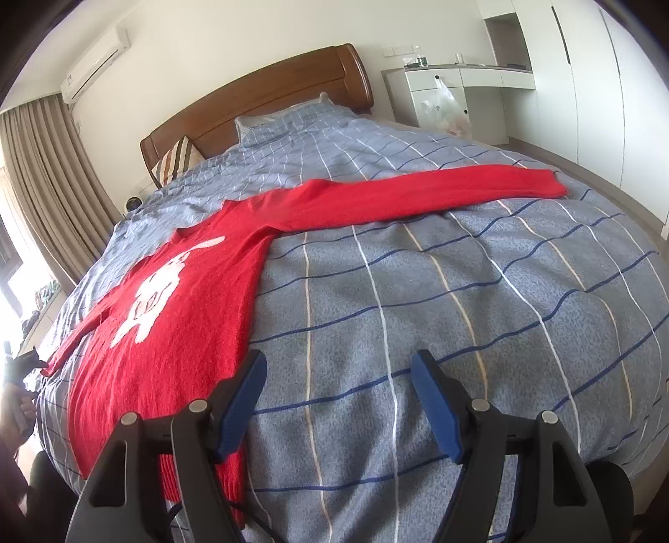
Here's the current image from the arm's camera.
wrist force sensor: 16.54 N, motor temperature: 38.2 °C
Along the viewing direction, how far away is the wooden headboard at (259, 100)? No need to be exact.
54 inches.
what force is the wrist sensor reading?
16.54 N
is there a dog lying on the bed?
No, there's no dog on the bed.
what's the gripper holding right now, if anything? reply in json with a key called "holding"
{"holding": null}
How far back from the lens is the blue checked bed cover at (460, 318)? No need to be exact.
5 inches.
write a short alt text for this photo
A red long-sleeved top with a white design is spread out on a bed with a checked cover, with open gripper jaws in the foreground.
